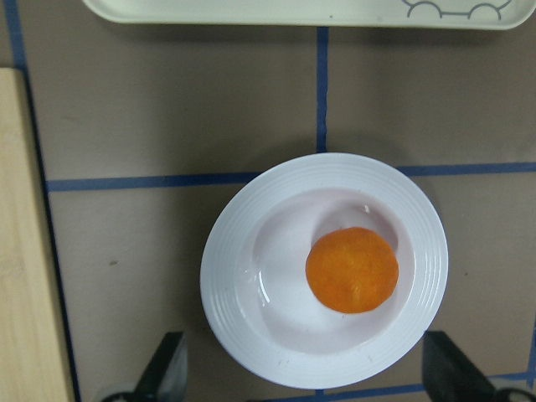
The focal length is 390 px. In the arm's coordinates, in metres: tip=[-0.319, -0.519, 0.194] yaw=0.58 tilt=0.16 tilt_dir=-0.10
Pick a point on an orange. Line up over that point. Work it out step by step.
Orange: at (350, 265)
Going straight down, the gripper lands at: (258, 227)
Offset right in the picture ≈ 0.066 m
Offset up in the picture ≈ -0.021 m
Picture right, in the arm's axes = (cos(yaw), sin(yaw)) = (cos(0.58), sin(0.58)) = (0.836, 0.548)
Picture up, in the arm's axes = (-sin(yaw), cos(yaw)) = (-0.548, 0.836)
Move = offset right · picture right + offset up · picture up = 0.066 · (0.836, 0.548) + (-0.021) · (-0.548, 0.836) = (0.067, 0.019) m
Goal = tip + move = (-0.319, -0.519) + (0.067, 0.019) = (-0.252, -0.500) m
Distance to move = √(0.067² + 0.019²) = 0.070 m
Lined up already (within 0.02 m)? 0.070 ≥ 0.02, so no
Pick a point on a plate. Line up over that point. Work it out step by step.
Plate: at (266, 317)
Going straight down, the gripper lands at: (258, 227)
Offset right in the picture ≈ 0.007 m
Offset up in the picture ≈ -0.091 m
Picture right, in the arm's axes = (cos(yaw), sin(yaw)) = (cos(0.58), sin(0.58)) = (0.836, 0.548)
Picture up, in the arm's axes = (-sin(yaw), cos(yaw)) = (-0.548, 0.836)
Move = offset right · picture right + offset up · picture up = 0.007 · (0.836, 0.548) + (-0.091) · (-0.548, 0.836) = (0.056, -0.072) m
Goal = tip + move = (-0.319, -0.519) + (0.056, -0.072) = (-0.263, -0.591) m
Distance to move = √(0.056² + (-0.072)²) = 0.091 m
Lined up already (within 0.02 m)? 0.091 ≥ 0.02, so no
